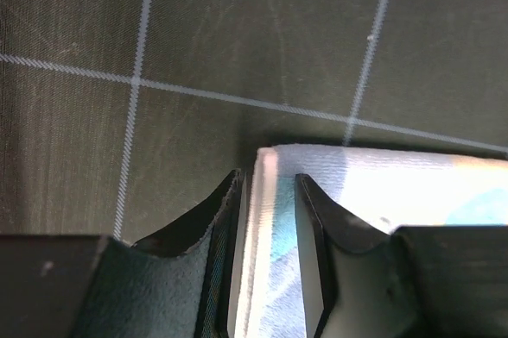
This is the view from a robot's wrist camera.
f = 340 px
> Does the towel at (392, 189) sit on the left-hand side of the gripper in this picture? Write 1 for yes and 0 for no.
0
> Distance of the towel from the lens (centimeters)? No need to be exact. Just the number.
17
